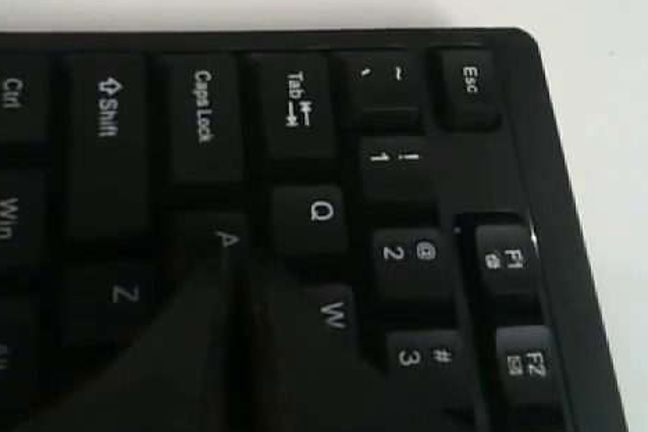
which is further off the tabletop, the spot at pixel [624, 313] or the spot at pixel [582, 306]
the spot at pixel [582, 306]
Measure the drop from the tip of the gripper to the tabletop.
2.4 cm
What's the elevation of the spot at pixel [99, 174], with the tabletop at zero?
2.0 cm
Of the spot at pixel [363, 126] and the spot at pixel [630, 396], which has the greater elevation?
the spot at pixel [363, 126]
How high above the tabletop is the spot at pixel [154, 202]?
1.9 cm
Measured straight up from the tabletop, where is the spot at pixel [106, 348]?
2.0 cm
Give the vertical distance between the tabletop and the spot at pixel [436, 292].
2.2 cm
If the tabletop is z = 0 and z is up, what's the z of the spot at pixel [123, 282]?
2.0 cm
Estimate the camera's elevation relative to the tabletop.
14.7 cm
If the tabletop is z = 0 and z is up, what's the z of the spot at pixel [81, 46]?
1.6 cm
